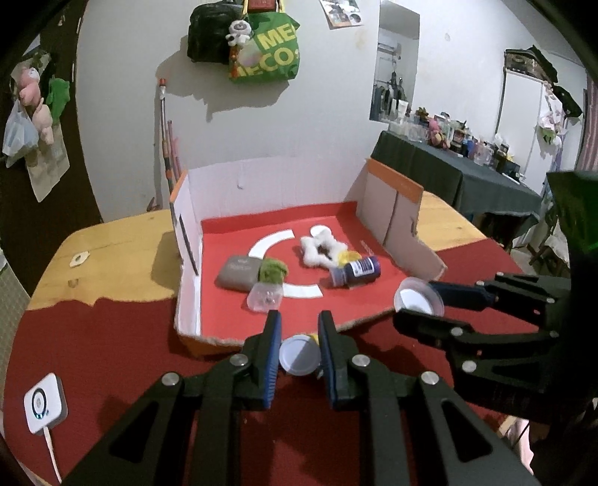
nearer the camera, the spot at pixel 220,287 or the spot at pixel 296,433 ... spot at pixel 296,433
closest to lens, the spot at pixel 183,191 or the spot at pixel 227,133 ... spot at pixel 183,191
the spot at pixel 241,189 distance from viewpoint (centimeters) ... 30.9
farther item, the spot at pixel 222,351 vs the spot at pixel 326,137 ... spot at pixel 326,137
